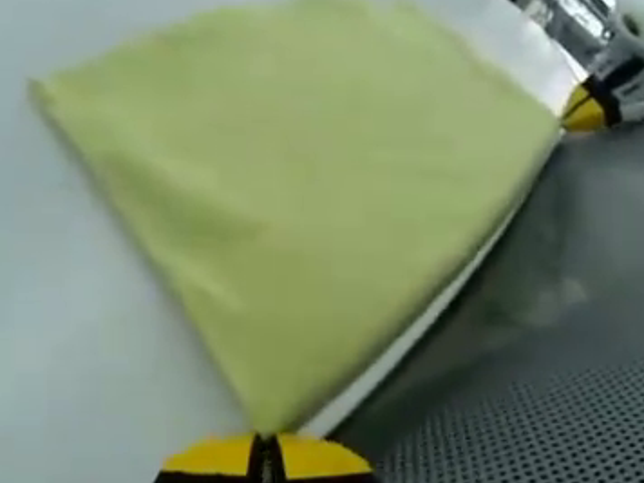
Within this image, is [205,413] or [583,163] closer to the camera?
[205,413]

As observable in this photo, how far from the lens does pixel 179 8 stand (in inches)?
8.82

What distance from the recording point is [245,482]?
0.255ft

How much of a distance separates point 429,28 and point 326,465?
37.6cm

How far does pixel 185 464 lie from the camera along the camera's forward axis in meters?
0.08

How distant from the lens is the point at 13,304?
106mm

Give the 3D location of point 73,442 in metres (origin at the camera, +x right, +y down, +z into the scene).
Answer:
(-0.080, 0.066, 0.094)

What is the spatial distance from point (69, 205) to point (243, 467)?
0.398 feet

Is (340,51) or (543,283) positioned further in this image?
(340,51)

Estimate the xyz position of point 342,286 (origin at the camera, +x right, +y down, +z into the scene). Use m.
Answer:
(0.009, 0.018, 0.157)

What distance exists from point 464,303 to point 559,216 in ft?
0.49

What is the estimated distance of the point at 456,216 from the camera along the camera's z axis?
20.5 centimetres

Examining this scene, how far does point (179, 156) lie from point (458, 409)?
0.17 metres

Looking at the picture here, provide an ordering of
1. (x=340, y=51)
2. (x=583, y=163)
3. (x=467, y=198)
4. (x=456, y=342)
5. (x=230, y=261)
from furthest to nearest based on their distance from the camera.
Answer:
(x=583, y=163), (x=340, y=51), (x=467, y=198), (x=456, y=342), (x=230, y=261)

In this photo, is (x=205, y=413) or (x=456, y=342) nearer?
(x=205, y=413)

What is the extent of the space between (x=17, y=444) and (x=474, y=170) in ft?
0.90

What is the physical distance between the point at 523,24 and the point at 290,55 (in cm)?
60.6

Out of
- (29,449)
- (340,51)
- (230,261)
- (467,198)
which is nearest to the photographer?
(29,449)

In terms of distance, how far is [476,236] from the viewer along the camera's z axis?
204 mm

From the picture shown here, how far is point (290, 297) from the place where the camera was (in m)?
0.14

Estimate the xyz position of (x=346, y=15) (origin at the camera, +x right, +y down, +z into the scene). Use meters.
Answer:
(0.027, -0.192, 0.287)

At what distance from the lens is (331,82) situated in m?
0.23

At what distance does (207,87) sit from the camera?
0.19 meters
